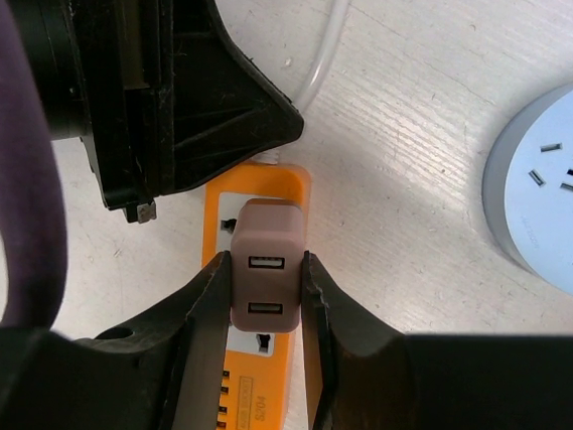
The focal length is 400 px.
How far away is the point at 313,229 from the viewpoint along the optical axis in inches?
8.65

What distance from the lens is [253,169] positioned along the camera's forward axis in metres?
0.185

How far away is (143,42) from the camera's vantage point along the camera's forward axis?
0.357 feet

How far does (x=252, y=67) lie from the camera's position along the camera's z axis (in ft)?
0.487

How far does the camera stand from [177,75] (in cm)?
13.5

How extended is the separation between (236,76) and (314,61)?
0.071m

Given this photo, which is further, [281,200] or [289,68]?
[289,68]

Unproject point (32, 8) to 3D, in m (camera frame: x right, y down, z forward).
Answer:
(-0.064, -0.052, 0.099)

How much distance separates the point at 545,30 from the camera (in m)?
0.185

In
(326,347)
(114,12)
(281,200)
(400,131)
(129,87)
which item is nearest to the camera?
(326,347)

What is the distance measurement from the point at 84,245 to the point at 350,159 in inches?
6.80

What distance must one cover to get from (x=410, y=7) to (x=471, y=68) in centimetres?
4.3

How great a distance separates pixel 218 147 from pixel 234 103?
0.80 inches

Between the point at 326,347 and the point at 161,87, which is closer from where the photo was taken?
the point at 326,347

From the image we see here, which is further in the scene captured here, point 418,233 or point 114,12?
point 418,233

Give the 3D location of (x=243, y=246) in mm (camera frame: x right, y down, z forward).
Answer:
(-15, 11, 136)

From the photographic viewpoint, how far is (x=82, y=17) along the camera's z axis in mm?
91

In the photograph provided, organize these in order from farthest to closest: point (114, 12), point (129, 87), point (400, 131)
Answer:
point (400, 131), point (129, 87), point (114, 12)

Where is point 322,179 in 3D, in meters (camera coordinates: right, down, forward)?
(0.020, -0.019, 0.215)

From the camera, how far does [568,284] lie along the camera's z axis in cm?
17.5

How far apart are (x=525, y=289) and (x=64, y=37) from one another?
22.7cm

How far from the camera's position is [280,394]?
198mm

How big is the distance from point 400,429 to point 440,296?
197 millimetres
